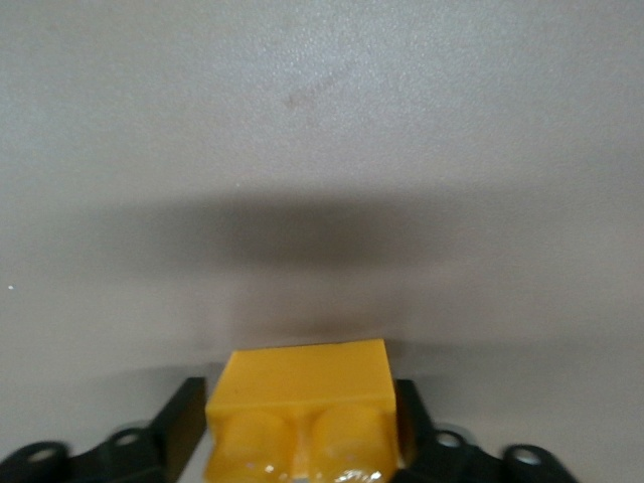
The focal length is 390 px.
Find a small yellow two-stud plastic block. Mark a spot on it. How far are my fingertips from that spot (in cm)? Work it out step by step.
Where the fingertips would meet: at (300, 393), depth ≈ 16.4 cm
Small yellow two-stud plastic block: at (305, 412), depth ≈ 12.7 cm
Forward = object depth - fingertip depth = 12.7 - 16.4 = -3.7 cm
Right of the fingertips ≈ 0.4 cm
Down from the fingertips ≈ -0.8 cm
Straight-line distance = √(forward² + right² + down²) = √((-3.7)² + 0.4² + (-0.8)²) = 3.8 cm
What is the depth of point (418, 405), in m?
0.13
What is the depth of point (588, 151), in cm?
13.7
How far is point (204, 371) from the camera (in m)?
0.16
